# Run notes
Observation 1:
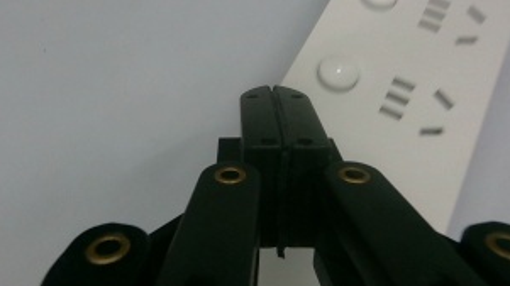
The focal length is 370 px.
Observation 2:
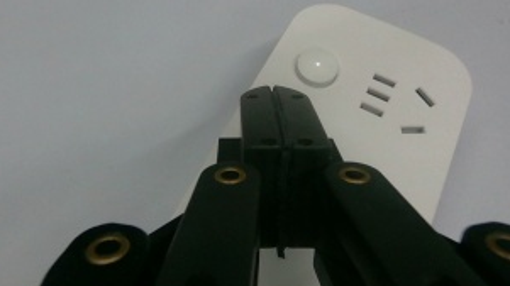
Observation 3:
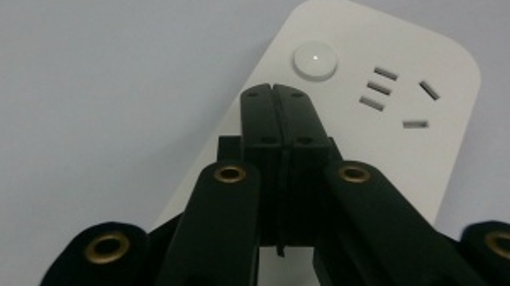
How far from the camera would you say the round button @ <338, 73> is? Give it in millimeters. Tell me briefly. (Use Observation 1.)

134 millimeters, roughly.

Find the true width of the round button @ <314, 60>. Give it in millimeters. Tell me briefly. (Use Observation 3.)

Somewhere near 14 millimeters.

